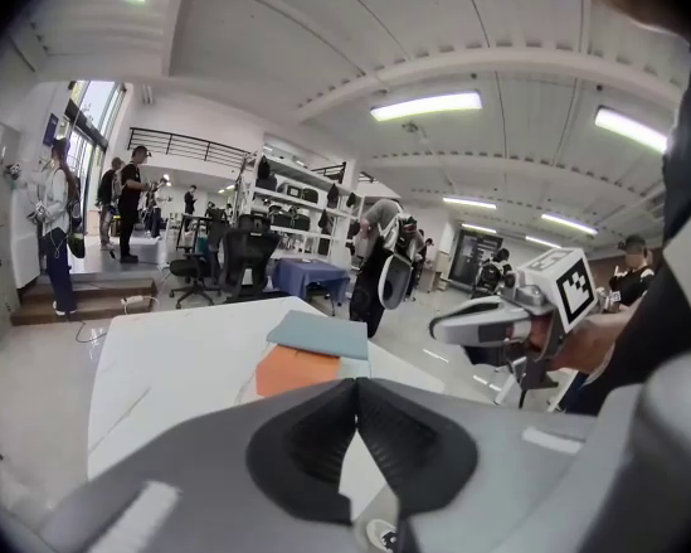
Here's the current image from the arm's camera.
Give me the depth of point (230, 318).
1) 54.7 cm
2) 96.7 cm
1)
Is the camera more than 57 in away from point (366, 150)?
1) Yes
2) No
1)
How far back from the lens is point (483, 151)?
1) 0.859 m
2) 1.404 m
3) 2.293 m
3)
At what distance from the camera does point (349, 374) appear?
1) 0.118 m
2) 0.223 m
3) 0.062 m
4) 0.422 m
4)
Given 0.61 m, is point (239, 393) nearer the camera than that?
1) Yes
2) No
1)
